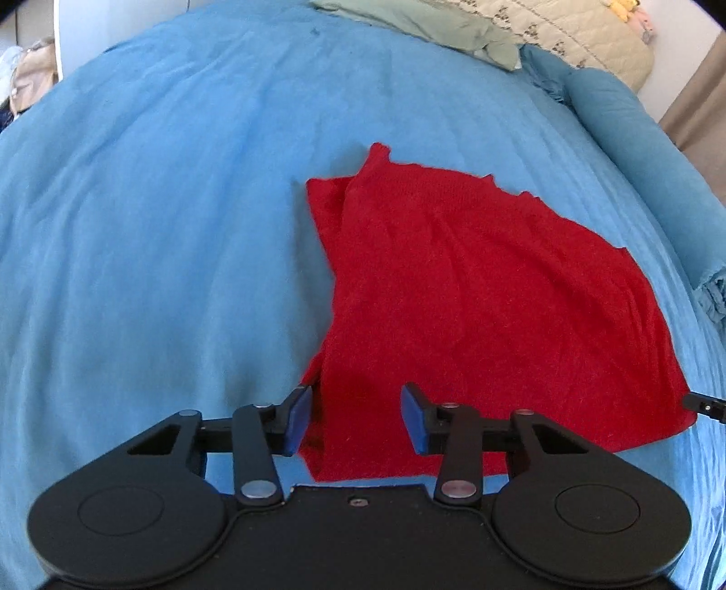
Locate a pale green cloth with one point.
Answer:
(435, 27)

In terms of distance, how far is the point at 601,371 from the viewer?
0.746 feet

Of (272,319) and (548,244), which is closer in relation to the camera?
(272,319)

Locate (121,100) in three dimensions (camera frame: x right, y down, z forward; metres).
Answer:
(-0.273, -0.248, 0.254)

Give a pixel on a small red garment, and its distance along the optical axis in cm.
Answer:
(480, 290), 22.6 cm

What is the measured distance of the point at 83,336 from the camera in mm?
144

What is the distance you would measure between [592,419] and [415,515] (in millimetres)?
229

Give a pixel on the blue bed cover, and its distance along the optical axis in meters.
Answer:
[159,226], 0.198 meters

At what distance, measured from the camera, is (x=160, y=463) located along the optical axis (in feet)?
0.206

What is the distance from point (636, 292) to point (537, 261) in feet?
0.652

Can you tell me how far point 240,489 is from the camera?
0.197 feet

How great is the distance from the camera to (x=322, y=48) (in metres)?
0.446

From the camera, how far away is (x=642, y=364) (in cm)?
24.5

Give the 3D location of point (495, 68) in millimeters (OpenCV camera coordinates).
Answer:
(403, -731, 735)

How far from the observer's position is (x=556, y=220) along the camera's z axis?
0.330 metres

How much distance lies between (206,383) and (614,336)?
33.5 cm

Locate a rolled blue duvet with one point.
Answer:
(635, 135)

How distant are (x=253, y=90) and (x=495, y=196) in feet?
0.984

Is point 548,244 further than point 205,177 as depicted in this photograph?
Yes

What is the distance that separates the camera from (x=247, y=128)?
27.6cm

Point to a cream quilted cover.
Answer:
(590, 46)

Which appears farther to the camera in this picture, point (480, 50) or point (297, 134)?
point (480, 50)
